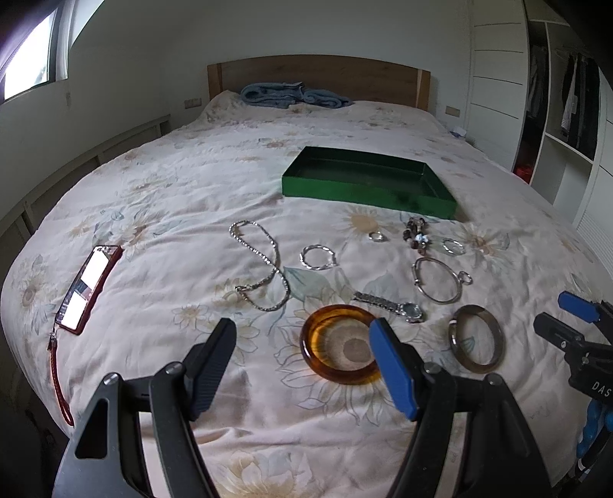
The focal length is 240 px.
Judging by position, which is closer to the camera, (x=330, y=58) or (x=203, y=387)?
(x=203, y=387)

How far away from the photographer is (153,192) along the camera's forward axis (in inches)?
16.77

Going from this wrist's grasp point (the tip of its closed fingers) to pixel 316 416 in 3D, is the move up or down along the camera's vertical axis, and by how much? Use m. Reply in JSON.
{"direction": "down", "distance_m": 0.085}

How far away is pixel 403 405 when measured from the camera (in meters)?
0.066

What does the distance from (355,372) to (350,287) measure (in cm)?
9.8

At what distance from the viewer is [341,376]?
0.162 m

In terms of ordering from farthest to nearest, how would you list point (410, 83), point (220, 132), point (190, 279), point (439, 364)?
point (410, 83) → point (220, 132) → point (190, 279) → point (439, 364)

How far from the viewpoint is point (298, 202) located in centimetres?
37.1

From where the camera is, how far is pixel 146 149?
2.405ft

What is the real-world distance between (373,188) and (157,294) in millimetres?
334

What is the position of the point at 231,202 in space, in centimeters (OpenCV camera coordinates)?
(-12.0, -9.4, 37.4)

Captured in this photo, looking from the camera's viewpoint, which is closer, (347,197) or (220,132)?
(347,197)

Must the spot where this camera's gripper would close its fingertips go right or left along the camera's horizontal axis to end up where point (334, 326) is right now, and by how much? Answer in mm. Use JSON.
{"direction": "right", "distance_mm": 28}

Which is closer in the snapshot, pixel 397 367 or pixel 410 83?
pixel 397 367

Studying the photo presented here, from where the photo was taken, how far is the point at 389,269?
257 mm

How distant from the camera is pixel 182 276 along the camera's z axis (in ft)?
0.823

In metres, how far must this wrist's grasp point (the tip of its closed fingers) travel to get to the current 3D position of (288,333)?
0.079

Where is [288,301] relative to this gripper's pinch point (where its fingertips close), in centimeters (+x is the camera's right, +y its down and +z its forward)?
(-1.4, 0.8, 10.0)

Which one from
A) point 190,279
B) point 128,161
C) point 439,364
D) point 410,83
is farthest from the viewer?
point 410,83

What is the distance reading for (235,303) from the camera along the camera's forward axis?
227mm

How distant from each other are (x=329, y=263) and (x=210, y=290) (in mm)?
135

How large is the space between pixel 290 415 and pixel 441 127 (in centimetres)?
173.3

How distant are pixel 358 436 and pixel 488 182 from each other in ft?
2.435

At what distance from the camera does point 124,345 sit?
7.01 inches

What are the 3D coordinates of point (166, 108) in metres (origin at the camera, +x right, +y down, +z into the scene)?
(-1.248, -1.360, 1.550)

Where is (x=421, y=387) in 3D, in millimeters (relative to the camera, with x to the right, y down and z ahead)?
(41, 45, 66)

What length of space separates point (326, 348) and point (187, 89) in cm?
229.5
